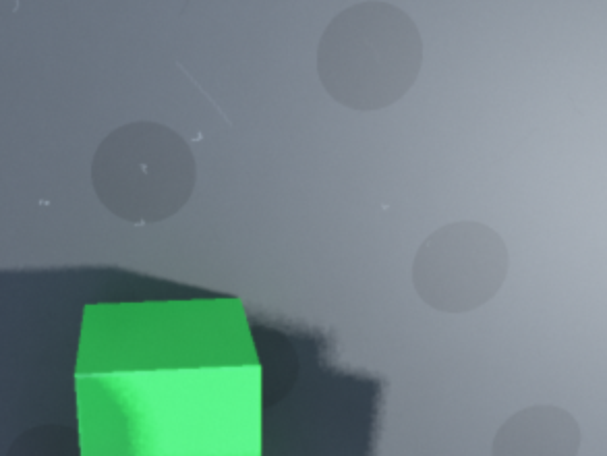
> which one closer to camera, the spot at pixel (x=152, y=367) or the spot at pixel (x=402, y=285)?
A) the spot at pixel (x=402, y=285) B) the spot at pixel (x=152, y=367)
B
> which one closer to camera, the spot at pixel (x=77, y=454) or the spot at pixel (x=129, y=421)?
A) the spot at pixel (x=77, y=454) B) the spot at pixel (x=129, y=421)
B
> What is the direct line distance between the spot at pixel (x=5, y=222) and the spot at pixel (x=129, y=421)?
A) 26 mm B) 48 mm
B
